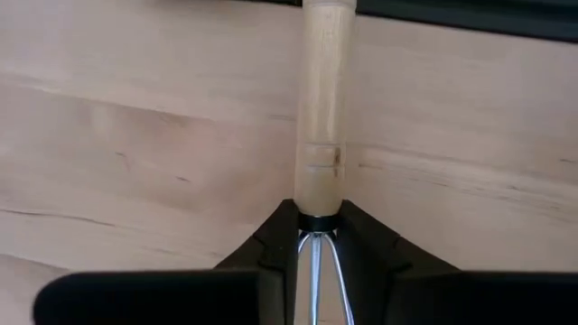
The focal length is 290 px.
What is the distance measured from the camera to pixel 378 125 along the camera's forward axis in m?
0.134

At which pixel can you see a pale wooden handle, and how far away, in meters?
[324,100], 0.093 meters

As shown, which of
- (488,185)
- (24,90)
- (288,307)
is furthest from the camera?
(24,90)

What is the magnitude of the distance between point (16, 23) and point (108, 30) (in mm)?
52

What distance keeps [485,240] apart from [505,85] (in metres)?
0.070

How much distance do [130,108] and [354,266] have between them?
13.3 centimetres

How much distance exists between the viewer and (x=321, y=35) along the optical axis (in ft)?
0.301

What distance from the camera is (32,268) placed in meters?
0.162

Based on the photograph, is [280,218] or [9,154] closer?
[280,218]

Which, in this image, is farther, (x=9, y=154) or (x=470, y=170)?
(x=9, y=154)

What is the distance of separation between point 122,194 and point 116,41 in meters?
0.078

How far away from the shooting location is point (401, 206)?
13.5 centimetres

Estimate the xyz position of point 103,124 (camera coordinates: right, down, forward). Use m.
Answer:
(-0.098, -0.021, 0.150)

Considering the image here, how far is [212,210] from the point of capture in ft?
0.481

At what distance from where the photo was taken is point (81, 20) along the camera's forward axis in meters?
0.148

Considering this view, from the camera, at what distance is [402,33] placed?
130 mm

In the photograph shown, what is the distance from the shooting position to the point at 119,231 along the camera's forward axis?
0.504 feet

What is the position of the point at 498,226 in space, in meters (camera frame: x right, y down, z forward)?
(0.093, 0.027, 0.131)
